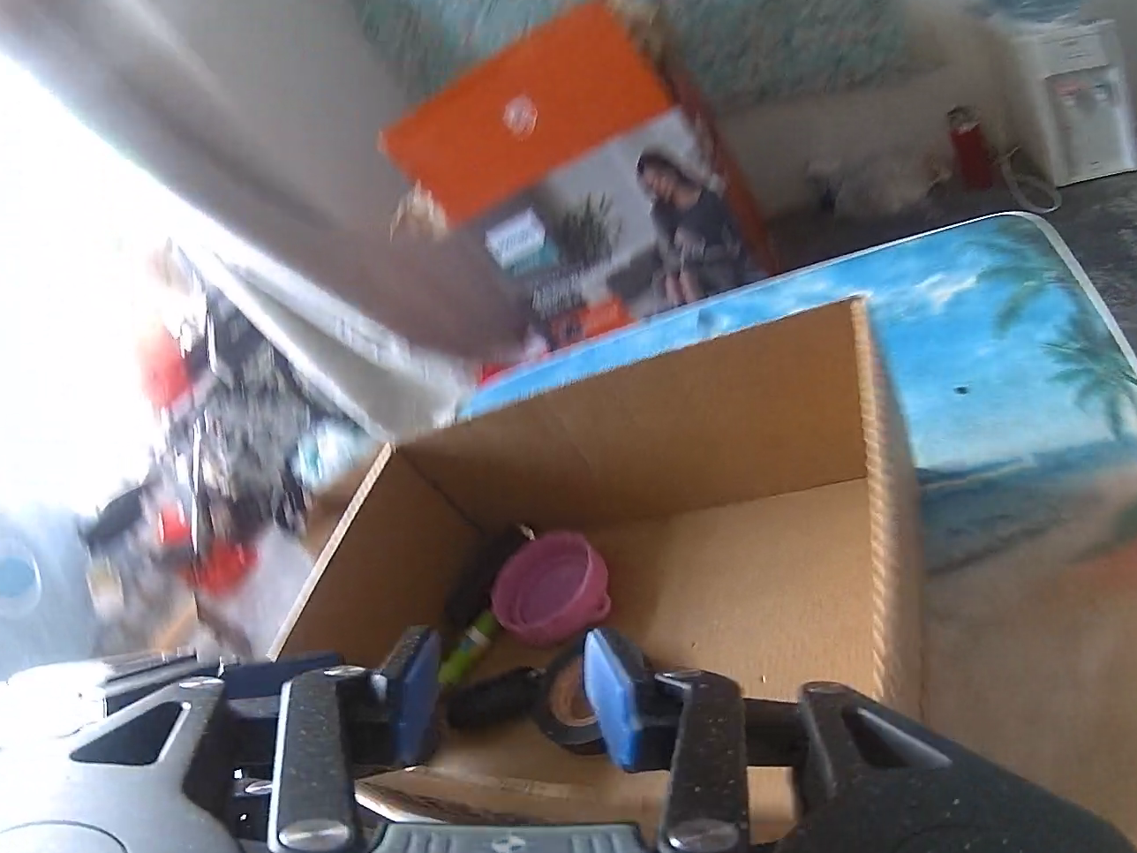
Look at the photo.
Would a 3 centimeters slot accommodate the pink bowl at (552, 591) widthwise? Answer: No
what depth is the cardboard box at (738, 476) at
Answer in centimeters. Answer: 36
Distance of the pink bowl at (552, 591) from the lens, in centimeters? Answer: 41
